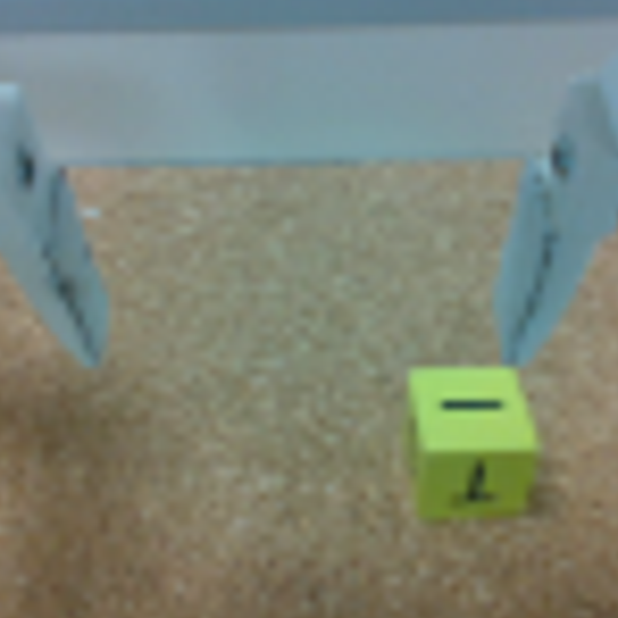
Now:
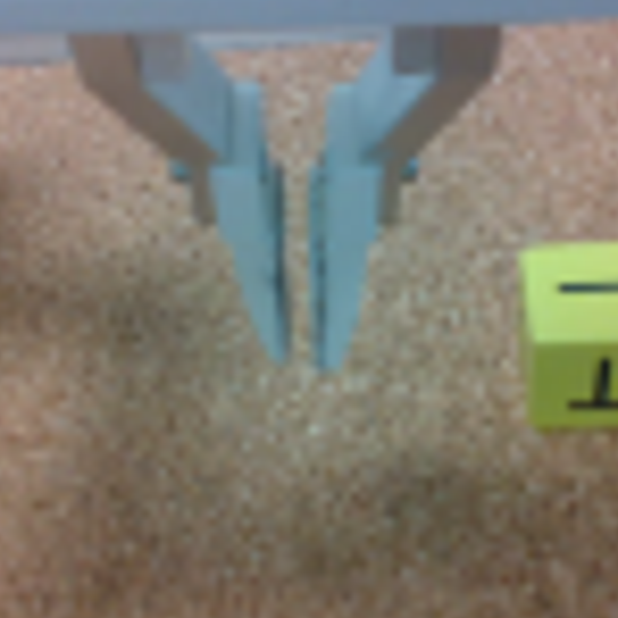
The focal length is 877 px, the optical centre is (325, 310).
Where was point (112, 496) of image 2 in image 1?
[54, 594]
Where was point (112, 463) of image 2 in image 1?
[51, 562]
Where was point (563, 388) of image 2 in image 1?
[446, 486]
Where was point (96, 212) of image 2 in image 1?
[10, 321]
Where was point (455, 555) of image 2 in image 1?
out of view
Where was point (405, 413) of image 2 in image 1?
[313, 508]
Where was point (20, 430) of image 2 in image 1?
out of view
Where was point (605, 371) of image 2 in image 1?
[480, 473]
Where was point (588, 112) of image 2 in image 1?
[444, 245]
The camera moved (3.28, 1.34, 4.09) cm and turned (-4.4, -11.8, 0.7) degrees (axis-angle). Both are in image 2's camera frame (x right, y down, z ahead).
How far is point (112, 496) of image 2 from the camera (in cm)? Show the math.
Same point in image 1: (54, 594)
Lens distortion: small
Corrected for the turn = (54, 594) rotated by (4.4, 11.8, -0.7) degrees = (249, 513)
Shift in x = 249 - 112 = 137 px
Pixels from centre = 249 - 325 = -76 px
Depth = (focal length · move right - pixels from centre · move ahead) / shift = (877 · 3.28 - (-76) · 4.09) / 137 = (2876.56 - (-310.84)) / 137 = 3187.4 / 137 = 23.3 cm
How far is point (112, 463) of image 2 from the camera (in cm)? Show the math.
Same point in image 1: (51, 562)
Lens distortion: small
Corrected for the turn = (51, 562) rotated by (4.4, 11.8, -0.7) degrees = (245, 484)
Shift in x = 245 - 112 = 133 px
Pixels from centre = 245 - 325 = -80 px
Depth = (focal length · move right - pixels from centre · move ahead) / shift = (877 · 3.28 - (-80) · 4.09) / 133 = (2876.56 - (-327.2)) / 133 = 3203.76 / 133 = 24.1 cm
